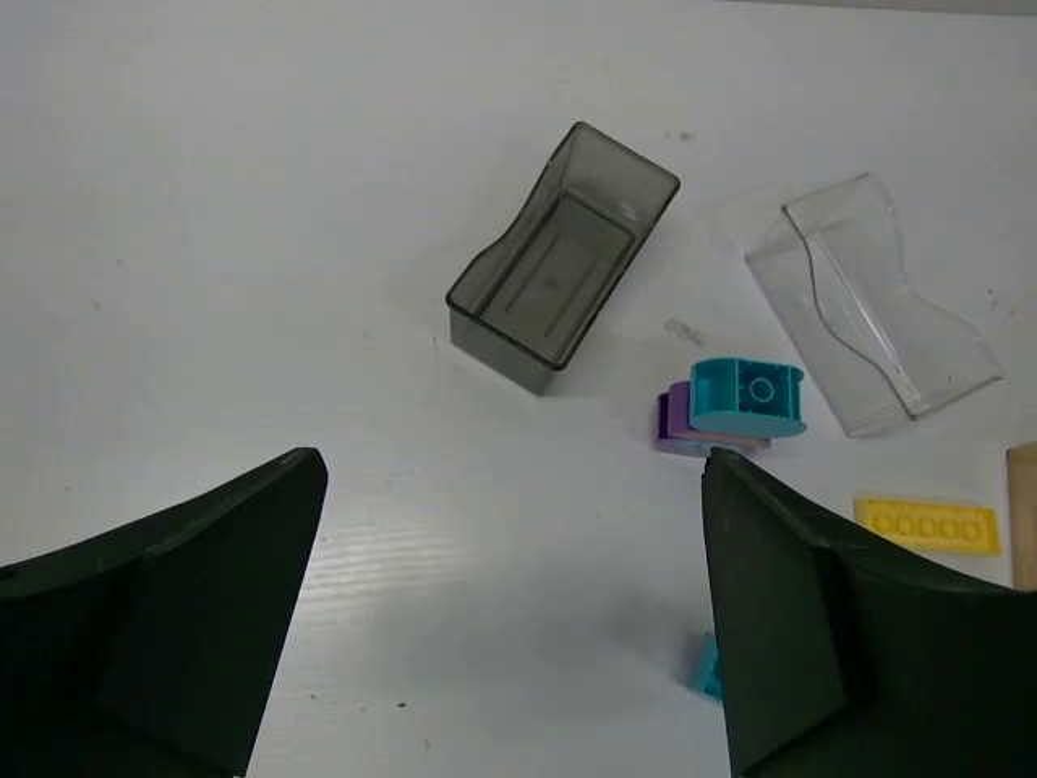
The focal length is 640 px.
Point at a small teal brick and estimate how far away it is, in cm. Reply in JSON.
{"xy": [747, 397], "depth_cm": 33.4}
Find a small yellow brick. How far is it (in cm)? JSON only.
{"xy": [916, 525], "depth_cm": 42.4}
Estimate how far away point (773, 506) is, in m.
0.107
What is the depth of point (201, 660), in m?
0.091
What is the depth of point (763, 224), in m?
0.484
